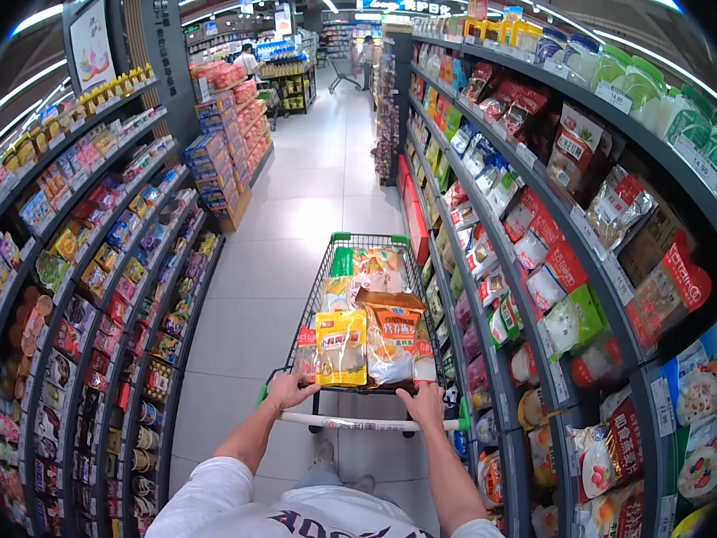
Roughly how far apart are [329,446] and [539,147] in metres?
1.647

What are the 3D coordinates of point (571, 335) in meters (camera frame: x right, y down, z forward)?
(0.501, 0.150, 0.490)

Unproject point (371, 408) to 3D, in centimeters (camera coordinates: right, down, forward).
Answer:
(7.2, 76.1, 137.7)

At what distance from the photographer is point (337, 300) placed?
99.5 centimetres

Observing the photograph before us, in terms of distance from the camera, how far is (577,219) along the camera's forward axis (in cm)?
44.5

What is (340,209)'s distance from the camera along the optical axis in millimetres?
2628

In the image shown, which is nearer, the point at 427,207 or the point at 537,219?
the point at 537,219

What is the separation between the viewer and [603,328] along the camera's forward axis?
1.346 feet

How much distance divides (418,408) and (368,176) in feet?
8.934

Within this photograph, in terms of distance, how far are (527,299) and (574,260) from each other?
178 mm

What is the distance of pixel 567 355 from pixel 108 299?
6.078 ft

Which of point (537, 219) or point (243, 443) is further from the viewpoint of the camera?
point (537, 219)

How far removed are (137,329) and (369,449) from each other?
4.829 ft

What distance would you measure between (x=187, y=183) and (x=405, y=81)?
6.546 ft

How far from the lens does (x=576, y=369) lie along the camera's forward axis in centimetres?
48.3

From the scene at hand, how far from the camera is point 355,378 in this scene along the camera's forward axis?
0.712 meters

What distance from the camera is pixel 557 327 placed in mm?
534

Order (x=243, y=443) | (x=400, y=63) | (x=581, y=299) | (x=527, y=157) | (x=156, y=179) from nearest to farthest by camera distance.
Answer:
(x=243, y=443), (x=581, y=299), (x=527, y=157), (x=156, y=179), (x=400, y=63)

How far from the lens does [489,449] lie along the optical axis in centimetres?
84.0

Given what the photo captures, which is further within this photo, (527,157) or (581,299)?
(527,157)

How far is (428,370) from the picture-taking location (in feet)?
2.480

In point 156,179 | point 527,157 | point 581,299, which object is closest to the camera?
point 581,299

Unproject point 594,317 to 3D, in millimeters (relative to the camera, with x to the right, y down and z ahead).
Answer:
(517, 99, 432)
